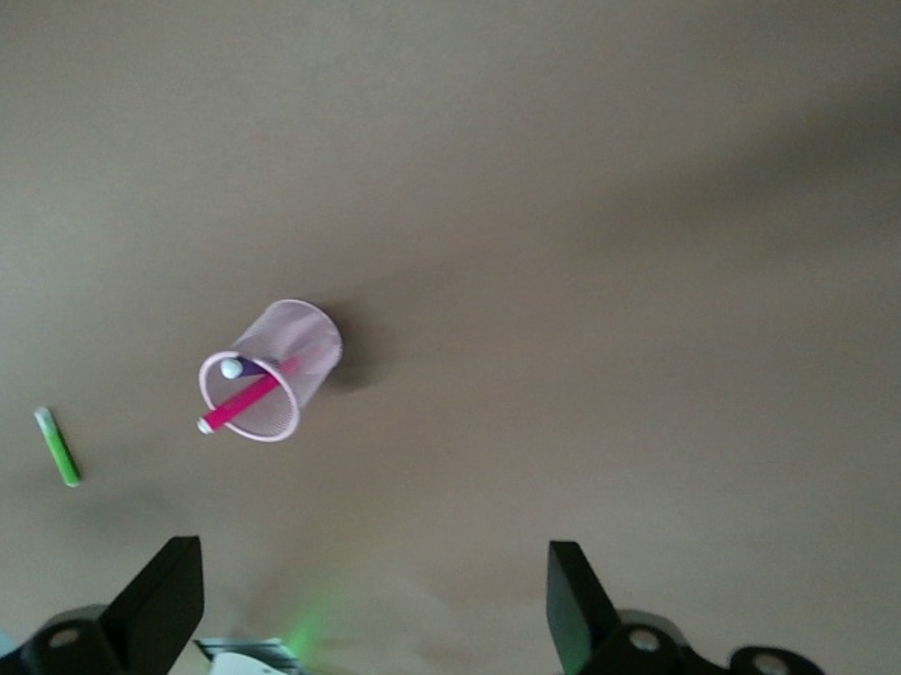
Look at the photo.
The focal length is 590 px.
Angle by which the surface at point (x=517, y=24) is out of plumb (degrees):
90
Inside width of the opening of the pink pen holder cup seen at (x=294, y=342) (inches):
3
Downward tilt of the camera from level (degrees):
56
